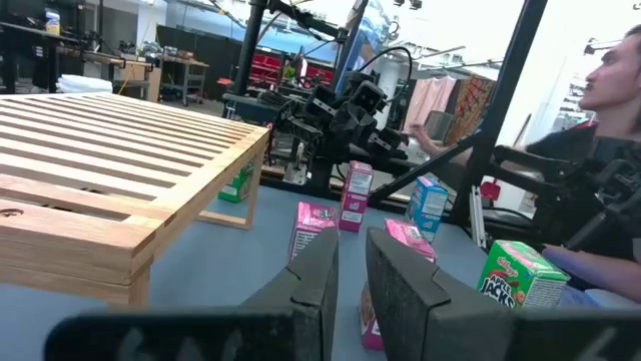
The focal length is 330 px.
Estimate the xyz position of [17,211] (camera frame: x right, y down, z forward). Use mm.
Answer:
(-129, 11, 136)

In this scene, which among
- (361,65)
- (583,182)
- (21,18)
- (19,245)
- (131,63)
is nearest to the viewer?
(19,245)

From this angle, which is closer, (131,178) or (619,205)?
(131,178)

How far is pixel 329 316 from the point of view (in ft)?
0.227

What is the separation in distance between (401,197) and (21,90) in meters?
4.591

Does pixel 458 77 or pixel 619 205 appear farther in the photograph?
pixel 458 77

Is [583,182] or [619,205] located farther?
[583,182]

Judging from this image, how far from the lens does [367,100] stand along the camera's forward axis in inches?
24.41

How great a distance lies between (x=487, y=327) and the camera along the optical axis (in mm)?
41

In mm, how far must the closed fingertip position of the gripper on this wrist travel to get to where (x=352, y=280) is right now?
376

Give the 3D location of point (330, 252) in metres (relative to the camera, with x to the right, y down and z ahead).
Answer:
(0.002, 0.018, 0.084)

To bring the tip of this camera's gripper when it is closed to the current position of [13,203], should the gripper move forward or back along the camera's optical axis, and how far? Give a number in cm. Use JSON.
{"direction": "forward", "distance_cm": 3.1}

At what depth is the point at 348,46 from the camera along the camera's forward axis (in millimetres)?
1063

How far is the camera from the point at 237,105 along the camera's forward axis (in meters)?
1.202

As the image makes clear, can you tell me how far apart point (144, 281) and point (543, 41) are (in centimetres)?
486.6

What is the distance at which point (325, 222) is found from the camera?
1.046ft

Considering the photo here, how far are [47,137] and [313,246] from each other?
0.837 ft

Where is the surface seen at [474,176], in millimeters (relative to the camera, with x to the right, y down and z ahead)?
(364, -17, 780)

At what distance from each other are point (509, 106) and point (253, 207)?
610mm

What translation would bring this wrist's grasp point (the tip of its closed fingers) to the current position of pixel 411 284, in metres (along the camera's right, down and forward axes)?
(0.008, 0.002, -0.043)

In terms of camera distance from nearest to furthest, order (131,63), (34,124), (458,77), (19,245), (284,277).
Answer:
1. (284,277)
2. (19,245)
3. (34,124)
4. (131,63)
5. (458,77)

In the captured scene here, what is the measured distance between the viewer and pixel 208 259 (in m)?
0.434

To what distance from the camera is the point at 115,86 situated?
4.046 metres

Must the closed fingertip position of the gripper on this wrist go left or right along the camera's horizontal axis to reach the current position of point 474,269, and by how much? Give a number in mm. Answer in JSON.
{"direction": "right", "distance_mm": 266}

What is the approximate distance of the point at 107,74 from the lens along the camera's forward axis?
418.4 centimetres

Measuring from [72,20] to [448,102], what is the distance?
511.9cm

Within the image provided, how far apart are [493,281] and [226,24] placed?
554.7 cm
